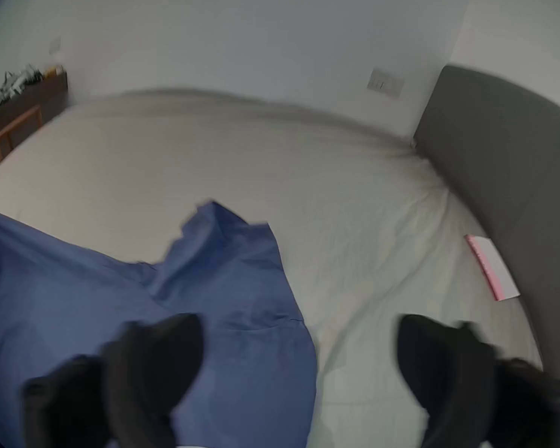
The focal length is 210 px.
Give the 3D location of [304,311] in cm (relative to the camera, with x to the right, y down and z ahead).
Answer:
(3.0, 11.3, 26.1)

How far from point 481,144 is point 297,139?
66.6 cm

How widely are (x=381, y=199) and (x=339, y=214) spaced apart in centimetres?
15.1

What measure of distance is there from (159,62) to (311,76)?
2.571 feet

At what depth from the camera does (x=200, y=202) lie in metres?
0.374

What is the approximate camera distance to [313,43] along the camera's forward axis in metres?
0.717

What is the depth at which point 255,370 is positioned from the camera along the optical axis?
0.197m

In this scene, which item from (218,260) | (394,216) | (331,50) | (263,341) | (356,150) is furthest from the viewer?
(331,50)

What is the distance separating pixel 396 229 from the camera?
40.5 centimetres

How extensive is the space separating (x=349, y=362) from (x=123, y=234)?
38.5cm

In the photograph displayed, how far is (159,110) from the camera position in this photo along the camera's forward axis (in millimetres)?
687

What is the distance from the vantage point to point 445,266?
0.350 meters

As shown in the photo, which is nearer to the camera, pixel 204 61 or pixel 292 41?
pixel 292 41

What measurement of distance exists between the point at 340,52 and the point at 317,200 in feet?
2.648

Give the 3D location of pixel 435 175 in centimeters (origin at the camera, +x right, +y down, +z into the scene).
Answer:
(61.8, -19.3, 68.4)

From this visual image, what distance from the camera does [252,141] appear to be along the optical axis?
0.576 m

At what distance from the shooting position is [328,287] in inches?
11.44

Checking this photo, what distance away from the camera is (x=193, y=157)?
0.478m

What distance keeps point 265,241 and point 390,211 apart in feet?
1.020

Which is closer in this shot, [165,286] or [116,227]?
[165,286]

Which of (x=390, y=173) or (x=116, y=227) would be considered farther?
(x=390, y=173)

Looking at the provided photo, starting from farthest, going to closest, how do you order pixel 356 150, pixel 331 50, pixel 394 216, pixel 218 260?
pixel 331 50, pixel 356 150, pixel 394 216, pixel 218 260

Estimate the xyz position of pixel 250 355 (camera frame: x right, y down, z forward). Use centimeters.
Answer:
(-3.6, 14.6, 20.9)
